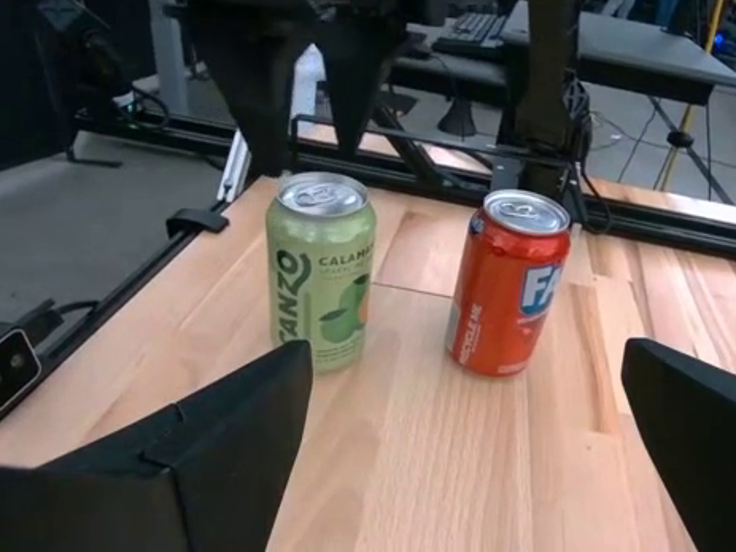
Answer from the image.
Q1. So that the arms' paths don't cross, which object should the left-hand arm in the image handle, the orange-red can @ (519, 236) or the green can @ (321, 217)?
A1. the green can

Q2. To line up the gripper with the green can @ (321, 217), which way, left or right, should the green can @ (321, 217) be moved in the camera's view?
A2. right

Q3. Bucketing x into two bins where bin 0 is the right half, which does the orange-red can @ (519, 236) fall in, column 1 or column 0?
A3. column 0

